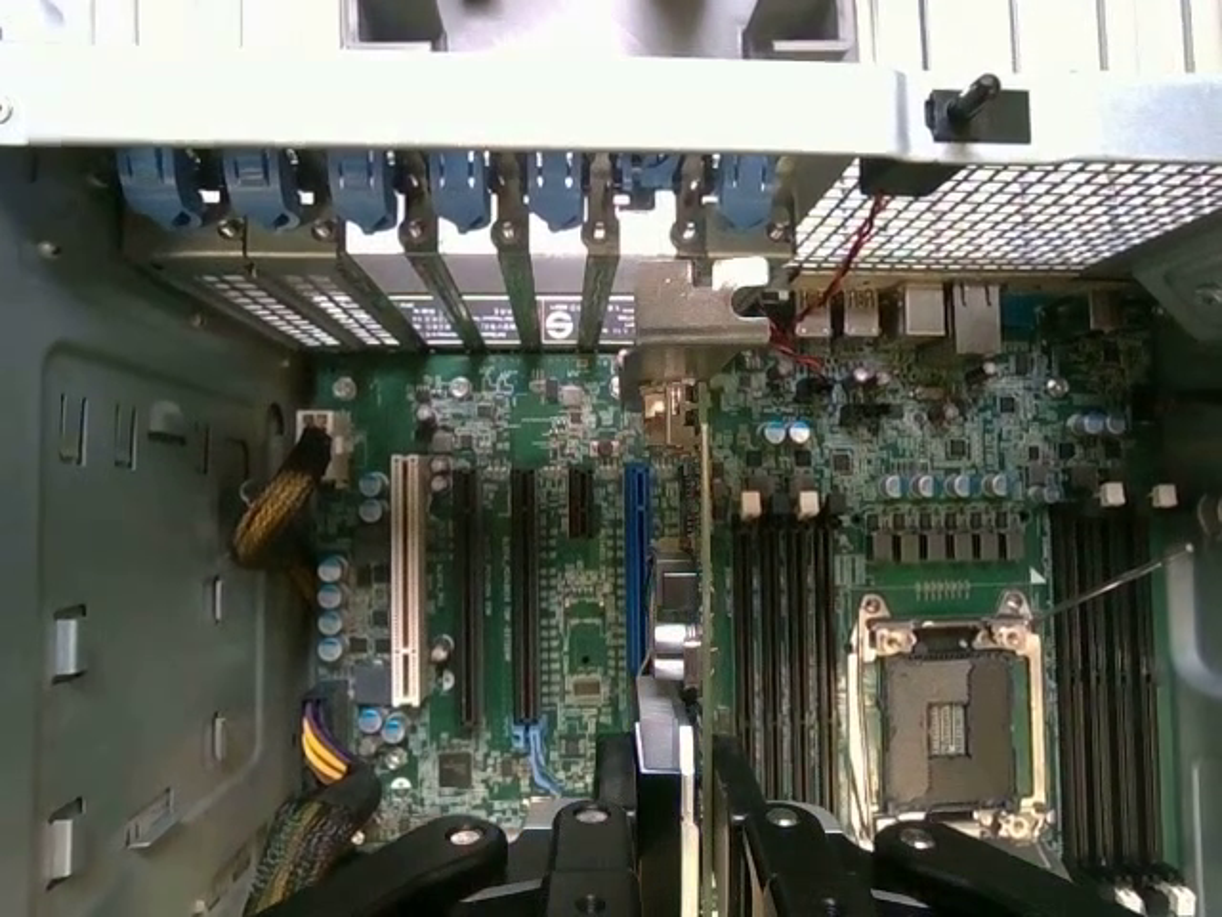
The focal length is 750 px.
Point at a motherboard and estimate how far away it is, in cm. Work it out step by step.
Pixel: (913, 495)
Edge pixels: (316, 583), (1148, 583)
Apparent size = 1148 - 316 = 832 px
Real size ≈ 31.0 cm
Distance = focal length · real size / apparent size = 750 · 31.0 / 832 = 27.9 cm
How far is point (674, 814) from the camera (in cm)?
11.0
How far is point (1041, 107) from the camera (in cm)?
13.4
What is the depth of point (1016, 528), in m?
0.286
